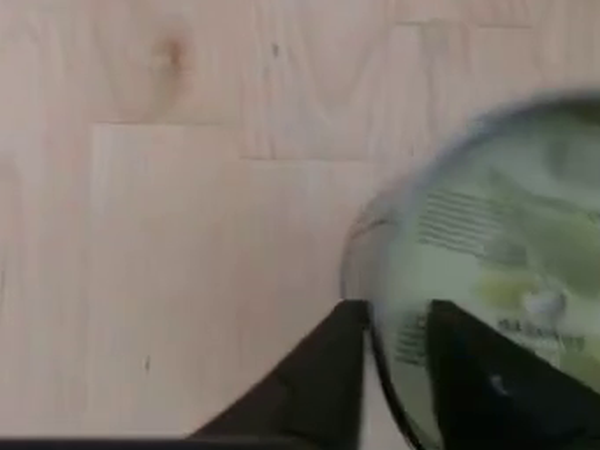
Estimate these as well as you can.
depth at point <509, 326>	10 cm
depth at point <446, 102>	18 cm
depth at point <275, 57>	19 cm
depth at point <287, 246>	18 cm
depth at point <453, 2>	19 cm
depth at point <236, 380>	18 cm
